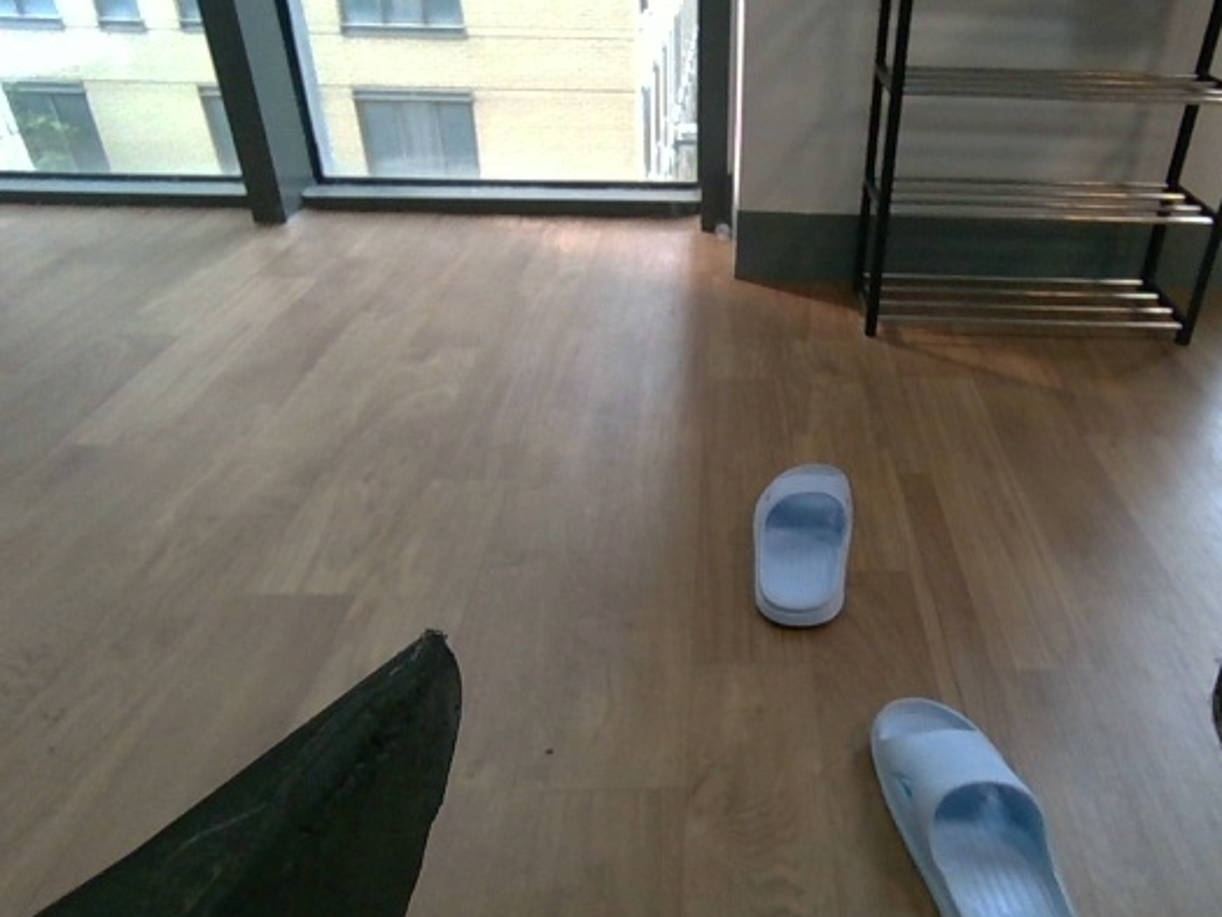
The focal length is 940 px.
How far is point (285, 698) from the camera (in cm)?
76.1
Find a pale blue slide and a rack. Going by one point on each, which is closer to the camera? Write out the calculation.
Pale blue slide: at (966, 817), depth: about 65.2 cm
Rack: at (1090, 295), depth: about 151.9 cm
Depths: 65.2 < 151.9
Closer to the camera: pale blue slide
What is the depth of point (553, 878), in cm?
63.5
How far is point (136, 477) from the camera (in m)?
1.05
